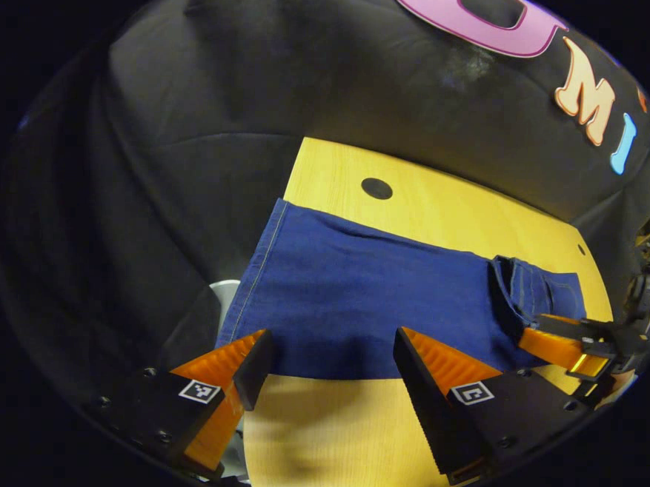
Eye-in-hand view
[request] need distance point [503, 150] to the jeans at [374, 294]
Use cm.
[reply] Just about 48.1cm.
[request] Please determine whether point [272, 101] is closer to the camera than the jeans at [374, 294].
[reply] no
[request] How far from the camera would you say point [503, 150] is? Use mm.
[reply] The camera is 390mm from point [503, 150].
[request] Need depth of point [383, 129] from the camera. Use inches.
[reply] Estimated at 16.7in.
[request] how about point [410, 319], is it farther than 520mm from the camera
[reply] no
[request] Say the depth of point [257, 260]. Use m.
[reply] I'd estimate 0.290m.
